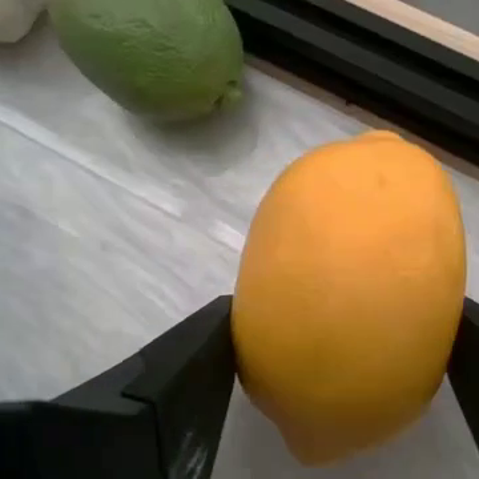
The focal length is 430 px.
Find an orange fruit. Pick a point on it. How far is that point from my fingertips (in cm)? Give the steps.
Where the fingertips would meet: at (341, 316), depth: about 10.9 cm
Orange fruit: at (349, 285), depth: about 8.2 cm
Forward = object depth - fingertip depth = 8.2 - 10.9 = -2.7 cm
Right of the fingertips: about -0.1 cm
Down from the fingertips: about -1.1 cm
Total distance = sqrt(forward^2 + right^2 + down^2) = sqrt((-2.7)^2 + (-0.1)^2 + (-1.1)^2) = 2.9 cm
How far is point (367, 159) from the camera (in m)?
0.093
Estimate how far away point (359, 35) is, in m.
0.148
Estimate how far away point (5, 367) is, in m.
0.136
